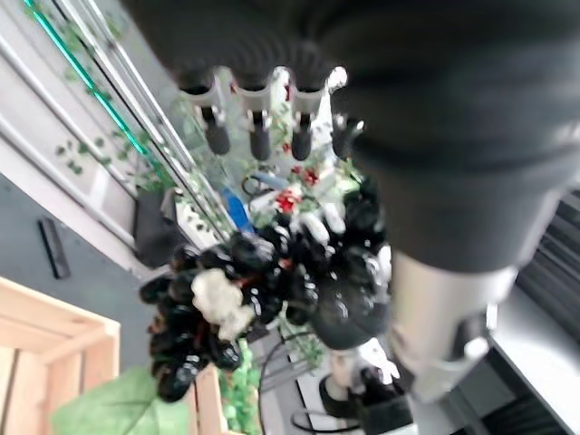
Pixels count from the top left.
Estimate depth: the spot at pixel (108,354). About 0.466 meters.
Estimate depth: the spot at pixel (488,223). About 0.068 meters.
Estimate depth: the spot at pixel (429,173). About 0.065 meters.
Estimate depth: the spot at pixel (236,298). About 0.189 meters.
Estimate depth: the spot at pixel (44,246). About 0.630 meters.
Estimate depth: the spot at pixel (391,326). About 0.121 meters.
